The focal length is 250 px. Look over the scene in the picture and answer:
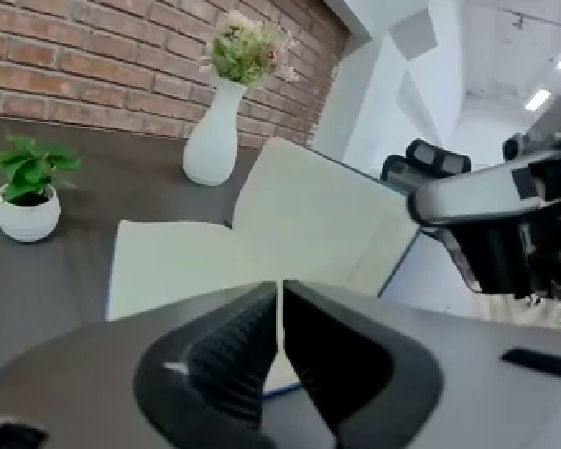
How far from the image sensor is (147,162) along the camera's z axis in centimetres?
44.4

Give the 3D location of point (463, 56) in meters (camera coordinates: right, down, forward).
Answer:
(2.784, -2.327, 2.628)

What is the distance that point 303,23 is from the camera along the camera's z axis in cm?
75.0

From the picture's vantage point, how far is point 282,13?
664 millimetres

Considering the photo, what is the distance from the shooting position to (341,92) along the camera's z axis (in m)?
1.057

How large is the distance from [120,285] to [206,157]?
29.2 cm

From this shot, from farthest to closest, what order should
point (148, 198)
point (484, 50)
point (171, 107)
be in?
point (484, 50) → point (171, 107) → point (148, 198)

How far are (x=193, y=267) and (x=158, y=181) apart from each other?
223 millimetres

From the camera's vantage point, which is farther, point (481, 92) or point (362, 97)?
point (481, 92)

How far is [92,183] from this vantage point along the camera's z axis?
30.3cm

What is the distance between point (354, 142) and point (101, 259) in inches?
44.80

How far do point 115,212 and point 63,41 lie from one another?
45.1cm

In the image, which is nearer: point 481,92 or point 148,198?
point 148,198

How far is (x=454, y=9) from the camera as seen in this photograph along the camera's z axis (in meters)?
1.646

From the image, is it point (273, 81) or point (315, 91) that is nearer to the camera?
point (273, 81)

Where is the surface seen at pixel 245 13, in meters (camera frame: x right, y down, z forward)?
(-0.108, -0.643, 0.582)

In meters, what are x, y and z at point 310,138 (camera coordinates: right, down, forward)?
(0.150, -0.421, 1.171)

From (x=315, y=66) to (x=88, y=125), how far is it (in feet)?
2.963

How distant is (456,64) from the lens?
2452 millimetres

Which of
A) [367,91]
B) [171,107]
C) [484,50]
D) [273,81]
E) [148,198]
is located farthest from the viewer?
[484,50]

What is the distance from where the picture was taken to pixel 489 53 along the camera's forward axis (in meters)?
2.627

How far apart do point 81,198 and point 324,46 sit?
108.3 centimetres

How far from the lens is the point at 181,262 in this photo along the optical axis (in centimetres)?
24.3
